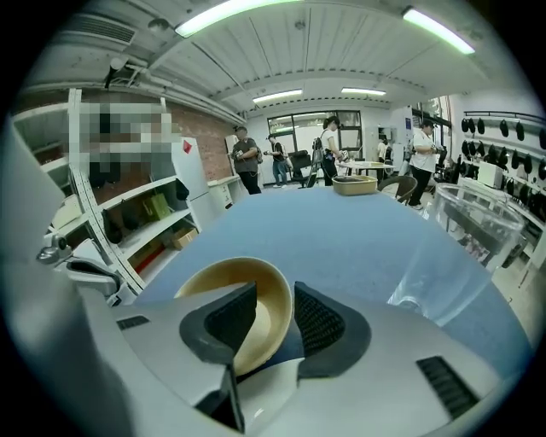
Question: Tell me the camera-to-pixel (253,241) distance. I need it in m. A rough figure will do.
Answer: 0.3 metres

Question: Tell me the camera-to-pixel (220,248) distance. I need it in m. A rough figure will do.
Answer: 0.3 metres

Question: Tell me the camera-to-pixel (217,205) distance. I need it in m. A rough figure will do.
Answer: 2.3 metres

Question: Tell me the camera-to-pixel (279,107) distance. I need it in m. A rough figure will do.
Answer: 3.7 metres

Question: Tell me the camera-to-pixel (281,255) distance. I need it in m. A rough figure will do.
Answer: 0.2 metres

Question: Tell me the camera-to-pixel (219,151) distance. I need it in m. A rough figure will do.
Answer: 3.2 metres

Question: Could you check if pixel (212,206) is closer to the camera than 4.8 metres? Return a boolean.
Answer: True

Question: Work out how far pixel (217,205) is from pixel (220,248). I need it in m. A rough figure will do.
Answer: 2.3 metres

